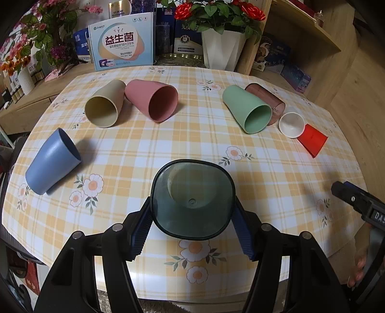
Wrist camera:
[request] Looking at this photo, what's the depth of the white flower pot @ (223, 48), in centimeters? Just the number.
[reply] 38.8
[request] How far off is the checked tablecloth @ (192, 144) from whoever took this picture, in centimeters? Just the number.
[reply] 25.1
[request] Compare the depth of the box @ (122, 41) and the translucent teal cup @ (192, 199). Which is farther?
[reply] box
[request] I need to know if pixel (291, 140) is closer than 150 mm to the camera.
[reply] no
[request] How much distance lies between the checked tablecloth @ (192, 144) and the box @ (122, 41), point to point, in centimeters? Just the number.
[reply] 52.4
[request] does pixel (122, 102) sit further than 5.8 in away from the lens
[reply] yes
